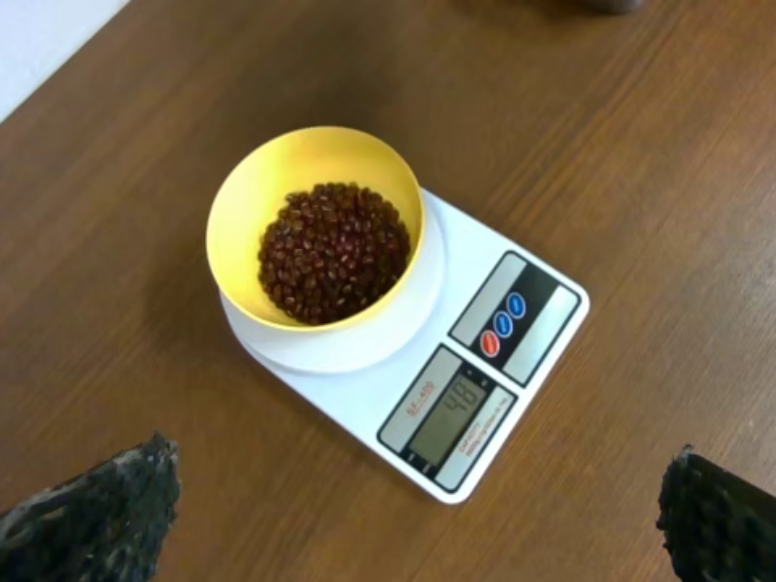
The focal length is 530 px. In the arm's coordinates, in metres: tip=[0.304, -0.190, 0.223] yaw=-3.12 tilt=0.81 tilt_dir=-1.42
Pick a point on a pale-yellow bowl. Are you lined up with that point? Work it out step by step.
Pale-yellow bowl: at (314, 156)
Spot straight below the gripper: (475, 482)
Error right in the picture: about -0.090 m
Error up in the picture: about 0.182 m
Picture right, in the arm's axes = (cos(yaw), sin(yaw)) = (cos(-3.12), sin(-3.12)) = (-1.000, -0.022)
Picture up, in the arm's axes = (-sin(yaw), cos(yaw)) = (0.022, -1.000)
Move = error right * picture right + error up * picture up = -0.090 * (-1.000, -0.022) + 0.182 * (0.022, -1.000) = (0.094, -0.180) m
Target = tip + move = (0.304, -0.190) + (0.094, -0.180) = (0.398, -0.370) m
Distance to move = sqrt(0.094^2 + (-0.180)^2) = 0.203 m
Lined up (within 0.02 m)? 0.203 >= 0.02, so no
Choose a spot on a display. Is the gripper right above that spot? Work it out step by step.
Display: at (461, 403)
Spot straight below the gripper: (475, 482)
Error right in the picture: about -0.007 m
Error up in the picture: about 0.043 m
Picture right, in the arm's axes = (cos(yaw), sin(yaw)) = (cos(-3.12), sin(-3.12)) = (-1.000, -0.022)
Picture up, in the arm's axes = (-sin(yaw), cos(yaw)) = (0.022, -1.000)
Move = error right * picture right + error up * picture up = -0.007 * (-1.000, -0.022) + 0.043 * (0.022, -1.000) = (0.008, -0.043) m
Target = tip + move = (0.304, -0.190) + (0.008, -0.043) = (0.312, -0.233) m
Distance to move = sqrt(0.008^2 + (-0.043)^2) = 0.044 m
Lined up (within 0.02 m)? 0.044 >= 0.02, so no
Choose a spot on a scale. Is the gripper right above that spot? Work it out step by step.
Scale: at (424, 379)
Spot straight below the gripper: (475, 482)
Error right in the picture: about -0.029 m
Error up in the picture: about 0.058 m
Picture right, in the arm's axes = (cos(yaw), sin(yaw)) = (cos(-3.12), sin(-3.12)) = (-1.000, -0.022)
Picture up, in the arm's axes = (-sin(yaw), cos(yaw)) = (0.022, -1.000)
Move = error right * picture right + error up * picture up = -0.029 * (-1.000, -0.022) + 0.058 * (0.022, -1.000) = (0.030, -0.057) m
Target = tip + move = (0.304, -0.190) + (0.030, -0.057) = (0.334, -0.247) m
Distance to move = sqrt(0.030^2 + (-0.057)^2) = 0.064 m
Lined up (within 0.02 m)? 0.064 >= 0.02, so no
